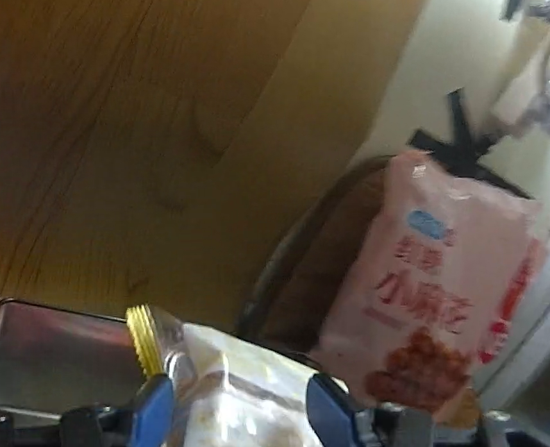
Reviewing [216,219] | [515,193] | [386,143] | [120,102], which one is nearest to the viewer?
[120,102]

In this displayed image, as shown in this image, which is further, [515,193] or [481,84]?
[515,193]

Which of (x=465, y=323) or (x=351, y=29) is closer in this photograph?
(x=351, y=29)

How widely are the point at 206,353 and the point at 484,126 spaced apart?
1.241 feet

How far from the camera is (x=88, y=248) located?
325mm

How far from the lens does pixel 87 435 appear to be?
7.8 centimetres

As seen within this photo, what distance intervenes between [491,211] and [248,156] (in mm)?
223

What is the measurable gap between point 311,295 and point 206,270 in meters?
0.10

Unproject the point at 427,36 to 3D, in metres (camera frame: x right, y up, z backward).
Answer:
(0.125, 0.154, -0.355)

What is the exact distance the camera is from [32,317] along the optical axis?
202mm

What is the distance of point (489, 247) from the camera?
39.3 cm

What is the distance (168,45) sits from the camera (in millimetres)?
273

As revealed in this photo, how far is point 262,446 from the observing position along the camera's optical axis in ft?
0.42

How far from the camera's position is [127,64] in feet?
0.89

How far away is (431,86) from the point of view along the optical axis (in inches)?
15.06

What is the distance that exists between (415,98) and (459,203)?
9.5cm

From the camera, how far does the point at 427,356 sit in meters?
0.38

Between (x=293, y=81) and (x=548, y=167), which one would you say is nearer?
(x=293, y=81)

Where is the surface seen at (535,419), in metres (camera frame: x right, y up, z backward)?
(0.387, -0.274, -0.582)

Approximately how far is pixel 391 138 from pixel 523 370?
1.433ft

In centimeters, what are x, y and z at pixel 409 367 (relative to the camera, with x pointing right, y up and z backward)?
(11.5, -11.9, -38.1)

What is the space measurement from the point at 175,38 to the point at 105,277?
0.598ft

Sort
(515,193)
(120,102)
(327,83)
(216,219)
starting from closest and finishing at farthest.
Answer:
(120,102) < (327,83) < (216,219) < (515,193)
